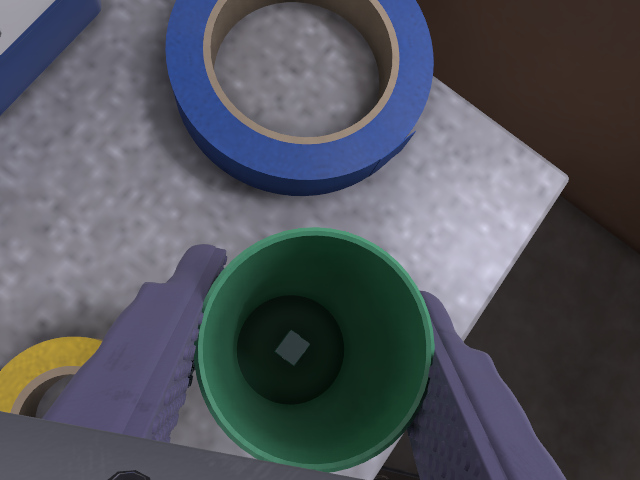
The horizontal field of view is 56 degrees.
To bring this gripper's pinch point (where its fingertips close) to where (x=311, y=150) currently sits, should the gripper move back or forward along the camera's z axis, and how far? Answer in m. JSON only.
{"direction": "forward", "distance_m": 0.056}

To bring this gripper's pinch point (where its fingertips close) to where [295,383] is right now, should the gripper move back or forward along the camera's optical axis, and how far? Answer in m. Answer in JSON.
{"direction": "forward", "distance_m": 0.034}

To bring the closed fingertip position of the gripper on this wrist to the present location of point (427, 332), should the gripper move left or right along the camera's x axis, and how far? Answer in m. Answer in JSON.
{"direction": "right", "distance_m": 0.029}

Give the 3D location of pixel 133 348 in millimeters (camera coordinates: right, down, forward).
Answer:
(-35, 20, 111)

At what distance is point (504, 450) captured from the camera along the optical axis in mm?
107

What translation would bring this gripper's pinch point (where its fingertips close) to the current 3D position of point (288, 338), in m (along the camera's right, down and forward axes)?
(-0.008, 0.016, 0.033)

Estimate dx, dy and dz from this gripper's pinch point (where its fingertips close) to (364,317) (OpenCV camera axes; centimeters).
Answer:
(1.8, 0.5, 0.5)

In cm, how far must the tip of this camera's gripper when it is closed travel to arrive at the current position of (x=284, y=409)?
4.5

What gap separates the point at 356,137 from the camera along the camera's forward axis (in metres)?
0.244

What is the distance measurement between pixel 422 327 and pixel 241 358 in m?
0.093

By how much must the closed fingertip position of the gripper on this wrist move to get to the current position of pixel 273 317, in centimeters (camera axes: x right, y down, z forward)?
(-1.4, 0.9, 3.8)

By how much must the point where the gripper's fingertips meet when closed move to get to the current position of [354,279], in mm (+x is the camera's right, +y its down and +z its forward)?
(13, -8, -11)

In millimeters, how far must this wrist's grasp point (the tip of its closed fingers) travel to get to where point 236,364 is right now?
44

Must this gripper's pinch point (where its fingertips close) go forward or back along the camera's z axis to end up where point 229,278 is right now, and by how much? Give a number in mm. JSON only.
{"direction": "back", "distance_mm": 41}

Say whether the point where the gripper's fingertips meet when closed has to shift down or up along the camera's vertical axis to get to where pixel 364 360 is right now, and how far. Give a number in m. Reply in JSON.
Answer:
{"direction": "down", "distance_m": 0.019}

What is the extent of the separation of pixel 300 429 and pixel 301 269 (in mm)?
47

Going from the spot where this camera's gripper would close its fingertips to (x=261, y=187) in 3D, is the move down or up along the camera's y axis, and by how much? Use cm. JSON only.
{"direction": "up", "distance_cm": 4.3}

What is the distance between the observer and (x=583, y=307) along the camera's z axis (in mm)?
1171

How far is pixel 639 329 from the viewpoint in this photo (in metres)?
1.176
